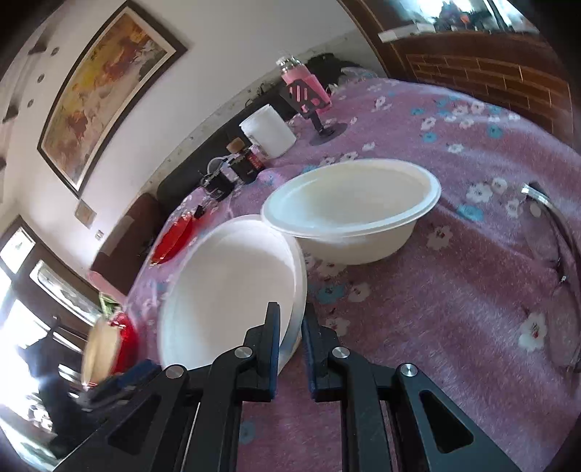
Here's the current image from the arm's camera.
- Point to a white bowl, then give the depth in cm.
- (232, 291), 20 cm
- How far from the camera would you say the purple flowered tablecloth at (454, 309) is? Tell me briefly.
- Maybe 10 cm.
